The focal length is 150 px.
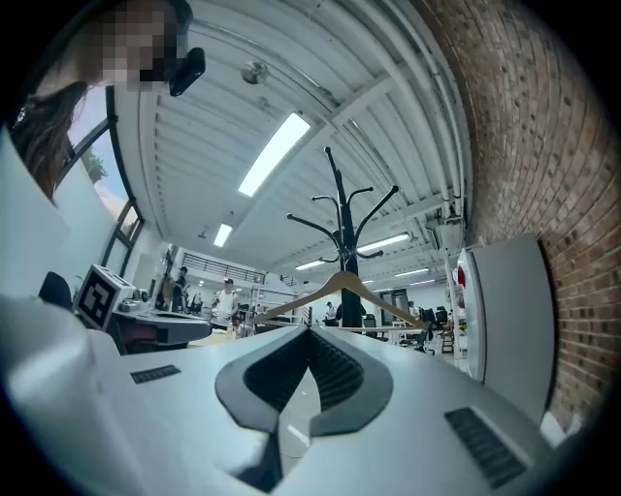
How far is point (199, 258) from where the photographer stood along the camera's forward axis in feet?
12.84

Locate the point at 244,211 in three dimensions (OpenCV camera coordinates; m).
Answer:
(-1.291, -0.754, 2.671)

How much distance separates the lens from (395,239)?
103.12 inches

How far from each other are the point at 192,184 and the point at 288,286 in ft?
11.78

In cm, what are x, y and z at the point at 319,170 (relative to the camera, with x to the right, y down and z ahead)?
(13.2, -107.2, 182.9)

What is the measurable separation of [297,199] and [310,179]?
0.46 m

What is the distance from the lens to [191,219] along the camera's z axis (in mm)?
2867

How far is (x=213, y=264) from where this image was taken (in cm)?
405.2

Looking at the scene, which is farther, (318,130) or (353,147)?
(353,147)

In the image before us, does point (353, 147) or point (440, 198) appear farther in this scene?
point (440, 198)

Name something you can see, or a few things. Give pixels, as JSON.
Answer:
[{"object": "hanger", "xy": [341, 284]}]

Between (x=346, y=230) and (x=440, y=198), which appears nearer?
(x=346, y=230)

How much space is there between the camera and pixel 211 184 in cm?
201.4

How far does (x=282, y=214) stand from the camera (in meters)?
2.74

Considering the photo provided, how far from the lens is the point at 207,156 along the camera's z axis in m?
1.55

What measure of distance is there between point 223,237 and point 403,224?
392.9 centimetres

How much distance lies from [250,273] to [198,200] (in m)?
2.73

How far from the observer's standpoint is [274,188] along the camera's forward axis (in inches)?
75.36
